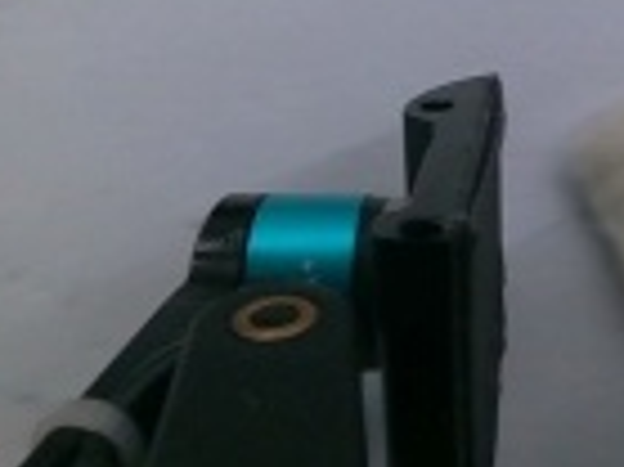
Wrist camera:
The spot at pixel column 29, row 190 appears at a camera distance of 119 millimetres.
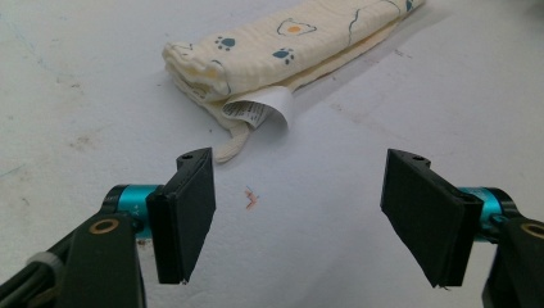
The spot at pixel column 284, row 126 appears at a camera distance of 184 millimetres.
